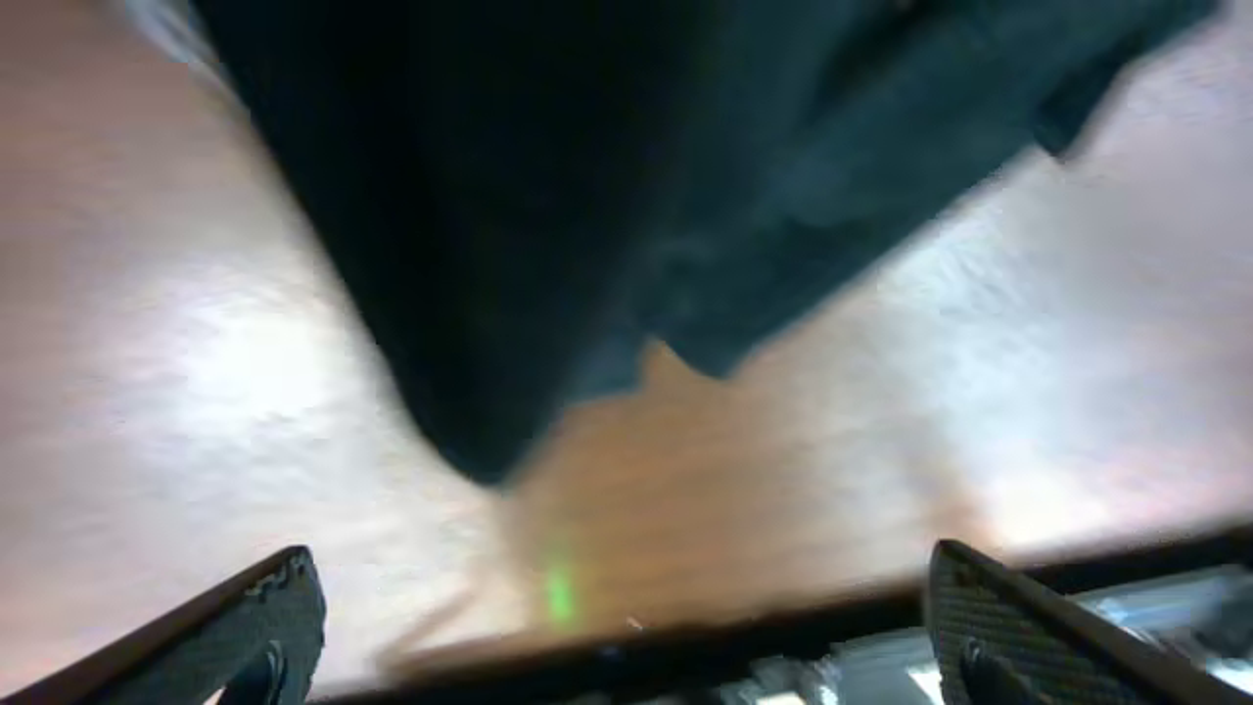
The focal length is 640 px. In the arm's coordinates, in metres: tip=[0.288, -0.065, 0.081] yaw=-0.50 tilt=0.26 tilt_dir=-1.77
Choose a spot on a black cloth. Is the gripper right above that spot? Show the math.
Black cloth: pixel (586, 177)
Spot straight below the gripper: (600, 257)
Error right in the picture ≈ -0.002 m
Error up in the picture ≈ 0.023 m
Picture right, in the arm's axes = (cos(yaw), sin(yaw)) = (cos(-0.50), sin(-0.50)) = (0.878, -0.479)
Picture up, in the arm's axes = (-sin(yaw), cos(yaw)) = (0.479, 0.878)
Move = error right · picture right + error up · picture up = -0.002 · (0.878, -0.479) + 0.023 · (0.479, 0.878) = (0.009, 0.021) m
Target = tip + move = (0.288, -0.065) + (0.009, 0.021) = (0.297, -0.044) m
Length of the move = √(0.009² + 0.021²) = 0.023 m
Lined up (within 0.02 m)? 0.023 ≥ 0.02, so no
